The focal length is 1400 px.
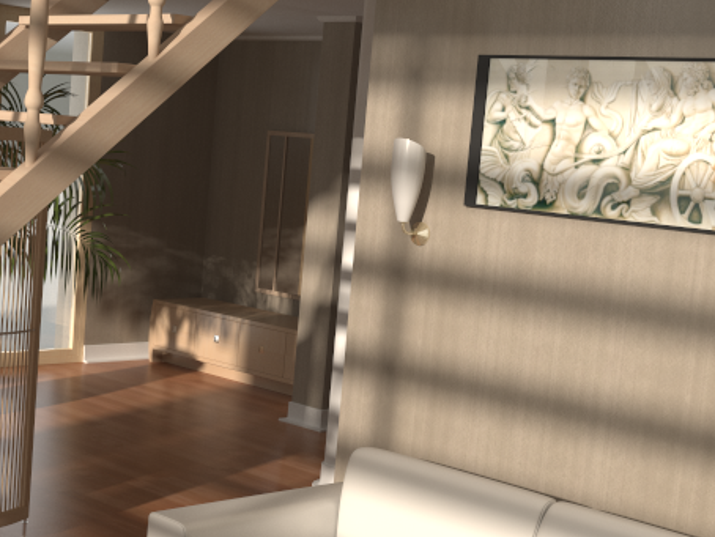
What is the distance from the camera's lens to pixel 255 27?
932 centimetres

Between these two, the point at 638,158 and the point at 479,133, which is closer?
the point at 638,158

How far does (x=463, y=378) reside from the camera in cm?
463

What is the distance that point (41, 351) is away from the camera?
950 cm

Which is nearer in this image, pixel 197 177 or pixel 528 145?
pixel 528 145

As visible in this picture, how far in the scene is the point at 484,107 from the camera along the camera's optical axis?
14.9ft

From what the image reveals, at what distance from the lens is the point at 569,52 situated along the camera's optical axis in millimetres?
4353

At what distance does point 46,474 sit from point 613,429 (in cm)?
325

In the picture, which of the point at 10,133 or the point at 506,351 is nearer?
the point at 506,351

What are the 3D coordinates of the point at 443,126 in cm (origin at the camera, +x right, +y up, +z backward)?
(28, 47, -468)

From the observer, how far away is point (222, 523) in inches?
157

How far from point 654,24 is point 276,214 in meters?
5.98

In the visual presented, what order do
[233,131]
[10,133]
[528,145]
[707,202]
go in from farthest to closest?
[233,131]
[10,133]
[528,145]
[707,202]

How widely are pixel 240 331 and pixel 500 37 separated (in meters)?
5.16

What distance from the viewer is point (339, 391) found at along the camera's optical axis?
22.1 feet

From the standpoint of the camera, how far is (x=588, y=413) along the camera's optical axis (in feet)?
14.1

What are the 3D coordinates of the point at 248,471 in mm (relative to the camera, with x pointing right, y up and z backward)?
(-553, -1026, -7009)

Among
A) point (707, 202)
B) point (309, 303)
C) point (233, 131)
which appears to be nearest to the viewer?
point (707, 202)

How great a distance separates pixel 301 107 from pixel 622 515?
5985 mm

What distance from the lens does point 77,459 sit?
6923 mm

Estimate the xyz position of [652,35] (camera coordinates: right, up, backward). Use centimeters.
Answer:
(85, 68, -416)

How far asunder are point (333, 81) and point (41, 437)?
263cm

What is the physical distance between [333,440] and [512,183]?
2.61 meters
